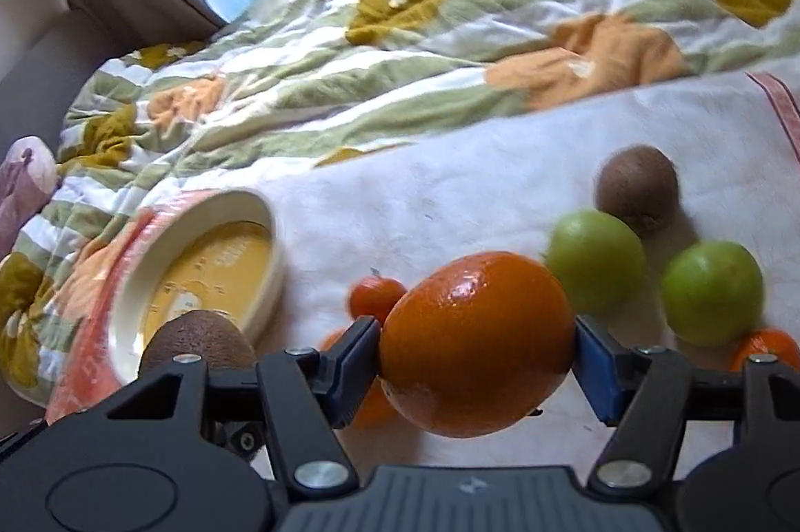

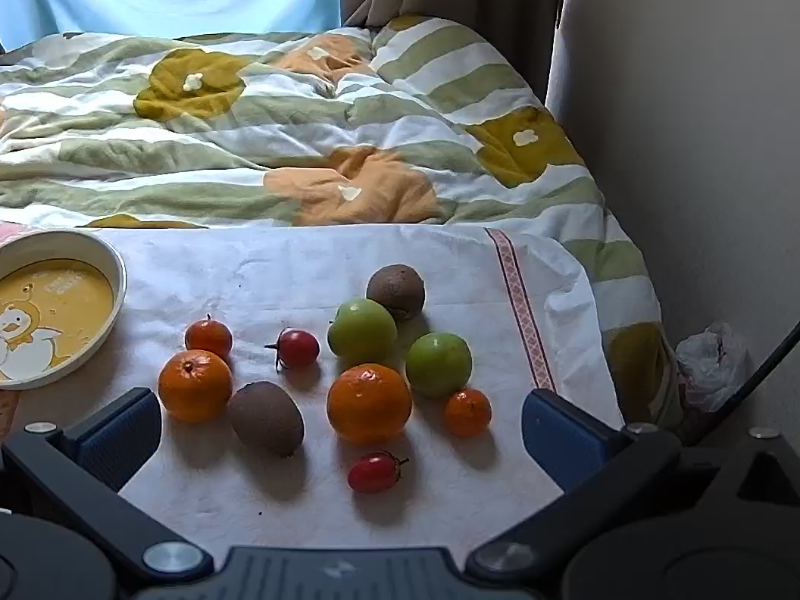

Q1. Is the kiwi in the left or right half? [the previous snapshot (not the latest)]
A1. right

